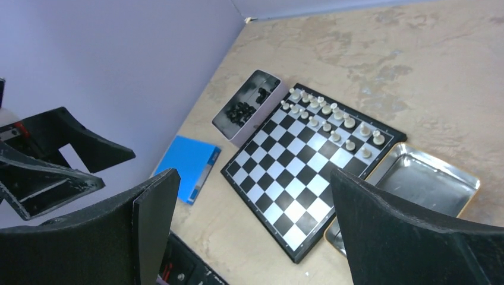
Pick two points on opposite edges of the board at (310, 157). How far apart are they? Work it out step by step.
Real size ≈ 27.9 cm
Edges: (258, 218), (352, 109)
Size in pixels = √((352 − 258)² + (218 − 109)²) = 144 px
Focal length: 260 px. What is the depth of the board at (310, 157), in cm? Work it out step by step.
Distance from the camera = focal length × real size / size in pixels = 260 × 27.9 / 144 = 50.4 cm
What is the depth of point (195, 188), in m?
0.644
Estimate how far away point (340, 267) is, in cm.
40.0
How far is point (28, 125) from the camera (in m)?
0.311
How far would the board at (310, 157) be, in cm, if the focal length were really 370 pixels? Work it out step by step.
Distance from the camera = focal length × real size / size in pixels = 370 × 27.9 / 144 = 71.7 cm
